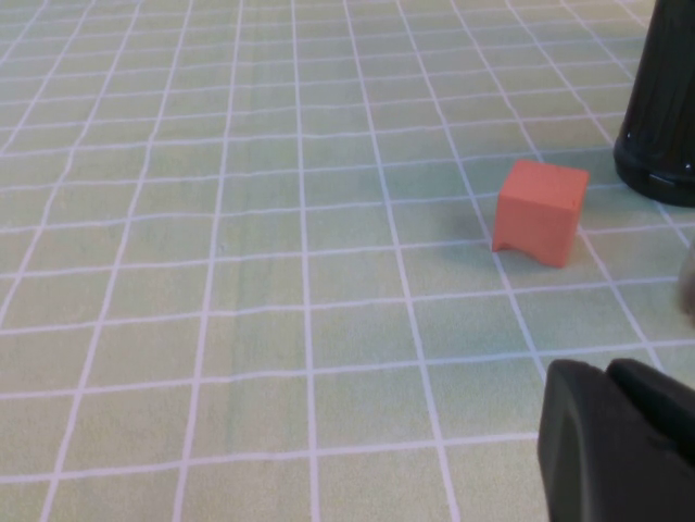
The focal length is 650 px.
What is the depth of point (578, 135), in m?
0.411
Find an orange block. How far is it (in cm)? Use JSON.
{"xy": [540, 212], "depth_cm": 30.5}
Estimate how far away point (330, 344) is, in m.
0.291
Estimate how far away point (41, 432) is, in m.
0.264
